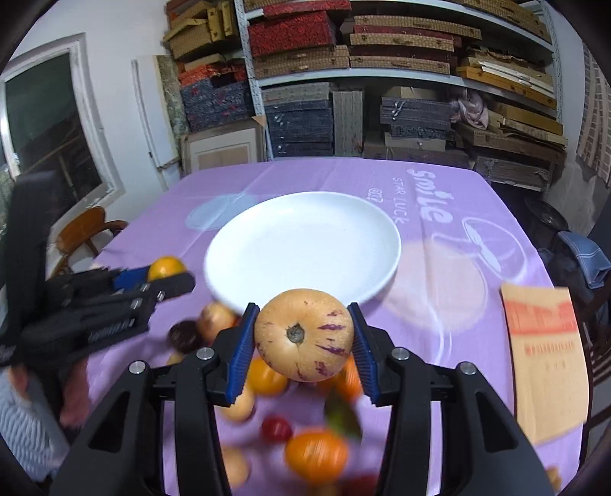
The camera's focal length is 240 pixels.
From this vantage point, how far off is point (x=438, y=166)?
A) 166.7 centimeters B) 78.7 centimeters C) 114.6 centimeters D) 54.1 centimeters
D
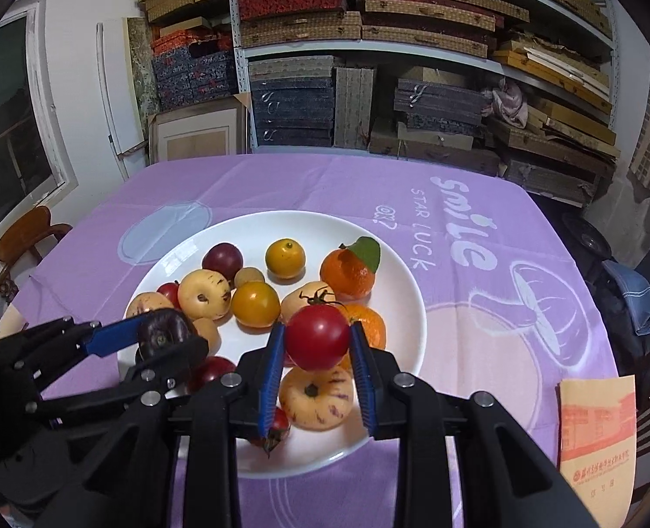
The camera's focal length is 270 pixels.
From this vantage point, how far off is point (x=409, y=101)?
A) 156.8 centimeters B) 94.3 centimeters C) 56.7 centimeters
B
